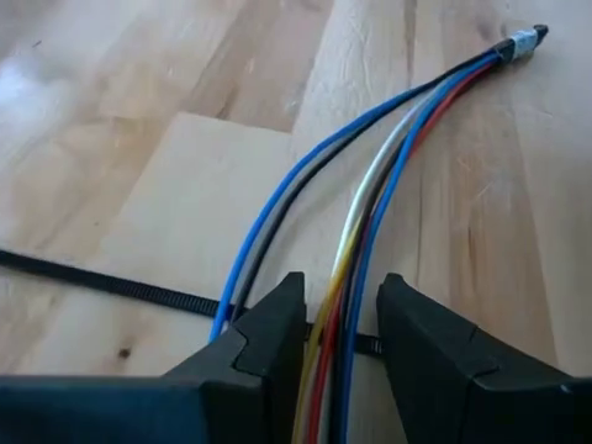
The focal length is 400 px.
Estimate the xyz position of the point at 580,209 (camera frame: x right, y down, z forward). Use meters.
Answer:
(0.100, -0.005, 0.139)

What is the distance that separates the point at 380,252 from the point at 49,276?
0.313 feet

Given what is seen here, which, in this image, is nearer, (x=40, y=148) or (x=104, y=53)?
(x=40, y=148)

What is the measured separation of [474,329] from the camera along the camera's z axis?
0.237 feet

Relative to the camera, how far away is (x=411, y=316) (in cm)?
7.9

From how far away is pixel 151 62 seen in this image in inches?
6.65

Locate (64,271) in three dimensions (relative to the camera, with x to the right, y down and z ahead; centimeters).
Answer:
(-6.5, 1.4, 11.2)

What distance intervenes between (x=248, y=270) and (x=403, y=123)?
0.086m

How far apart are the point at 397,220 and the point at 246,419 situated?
9.5cm

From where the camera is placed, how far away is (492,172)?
14.6cm

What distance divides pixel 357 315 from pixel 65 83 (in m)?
0.142

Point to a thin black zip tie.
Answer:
[52,274]

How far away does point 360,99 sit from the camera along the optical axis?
0.164 m

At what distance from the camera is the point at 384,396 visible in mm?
99

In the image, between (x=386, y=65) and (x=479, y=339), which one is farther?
(x=386, y=65)

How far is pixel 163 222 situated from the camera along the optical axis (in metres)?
0.124

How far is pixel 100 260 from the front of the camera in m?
0.115

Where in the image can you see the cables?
(365,196)

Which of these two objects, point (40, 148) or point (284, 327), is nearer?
point (284, 327)
